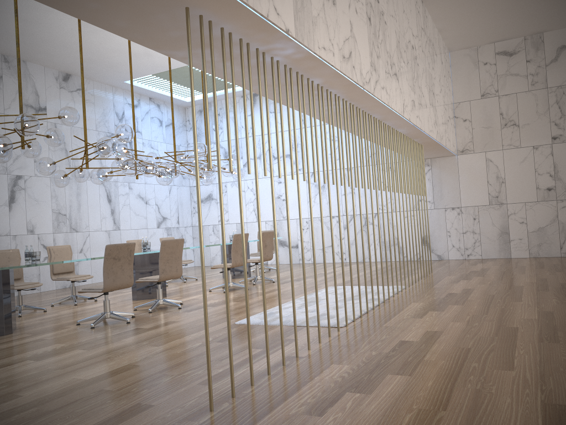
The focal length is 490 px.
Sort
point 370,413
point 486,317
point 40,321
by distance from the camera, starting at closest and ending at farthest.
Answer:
point 370,413 < point 486,317 < point 40,321

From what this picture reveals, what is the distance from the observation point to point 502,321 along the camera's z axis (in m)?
4.84

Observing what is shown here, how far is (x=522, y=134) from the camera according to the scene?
36.5ft

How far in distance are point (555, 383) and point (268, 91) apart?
12.0ft

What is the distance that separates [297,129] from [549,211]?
6603 mm

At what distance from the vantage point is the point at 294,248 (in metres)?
13.7

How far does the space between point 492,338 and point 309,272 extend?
6912 mm

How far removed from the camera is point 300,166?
44.8ft

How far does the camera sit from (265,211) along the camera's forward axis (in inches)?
558

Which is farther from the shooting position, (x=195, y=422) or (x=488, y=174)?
(x=488, y=174)

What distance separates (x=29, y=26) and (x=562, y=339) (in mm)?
9546

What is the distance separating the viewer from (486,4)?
9.25 meters

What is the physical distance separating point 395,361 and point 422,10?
716 cm

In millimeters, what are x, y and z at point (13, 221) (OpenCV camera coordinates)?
(-5550, 176, 10097)

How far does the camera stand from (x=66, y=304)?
824cm

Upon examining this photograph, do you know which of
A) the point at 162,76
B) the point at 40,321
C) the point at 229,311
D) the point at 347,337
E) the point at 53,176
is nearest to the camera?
the point at 229,311

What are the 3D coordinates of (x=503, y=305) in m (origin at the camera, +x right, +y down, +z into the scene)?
(2.53, 1.07, 5.63)

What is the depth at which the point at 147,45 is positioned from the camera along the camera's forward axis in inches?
146

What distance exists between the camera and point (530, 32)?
35.8 ft

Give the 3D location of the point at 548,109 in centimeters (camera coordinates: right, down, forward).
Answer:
(589, -229, 1089)

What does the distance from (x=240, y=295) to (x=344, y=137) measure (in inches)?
256

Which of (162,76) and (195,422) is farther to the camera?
(162,76)

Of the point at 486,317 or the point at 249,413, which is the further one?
the point at 486,317
